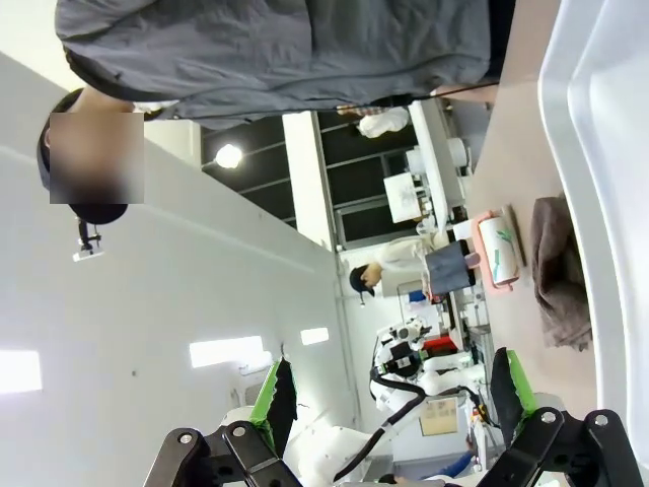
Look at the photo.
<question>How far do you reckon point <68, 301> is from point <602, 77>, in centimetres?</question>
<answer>That's roughly 200.3 cm.</answer>
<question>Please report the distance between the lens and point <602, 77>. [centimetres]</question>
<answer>Around 18.7 cm.</answer>
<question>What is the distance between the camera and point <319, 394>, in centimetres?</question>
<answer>About 426.2 cm.</answer>
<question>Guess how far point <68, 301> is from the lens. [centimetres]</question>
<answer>152.9 cm or so.</answer>
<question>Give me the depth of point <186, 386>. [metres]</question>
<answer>About 2.219 m from the camera.</answer>
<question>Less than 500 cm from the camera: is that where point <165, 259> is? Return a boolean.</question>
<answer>true</answer>
